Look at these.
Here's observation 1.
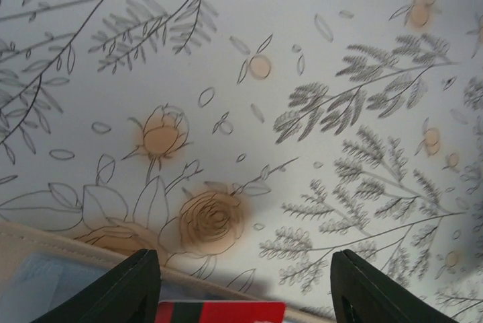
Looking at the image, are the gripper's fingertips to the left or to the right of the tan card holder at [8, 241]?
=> right
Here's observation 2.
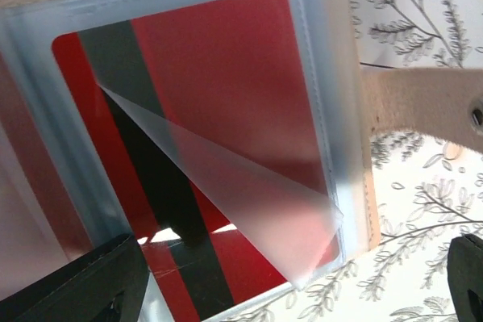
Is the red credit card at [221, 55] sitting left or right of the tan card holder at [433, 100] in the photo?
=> left
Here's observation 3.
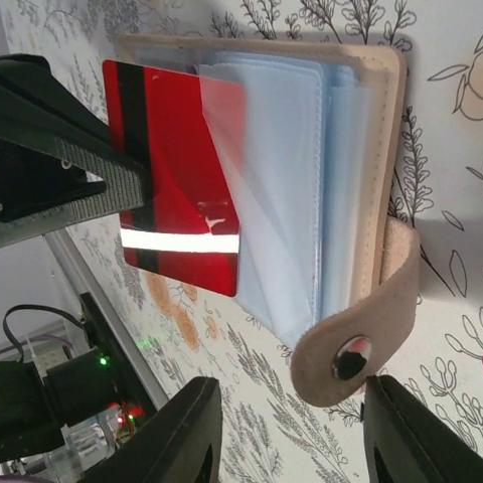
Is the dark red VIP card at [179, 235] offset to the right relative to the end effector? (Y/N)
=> N
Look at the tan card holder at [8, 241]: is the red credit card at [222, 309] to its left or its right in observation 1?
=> right
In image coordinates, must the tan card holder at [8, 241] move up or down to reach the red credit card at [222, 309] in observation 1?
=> down
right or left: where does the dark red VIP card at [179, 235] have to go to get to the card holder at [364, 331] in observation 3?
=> right
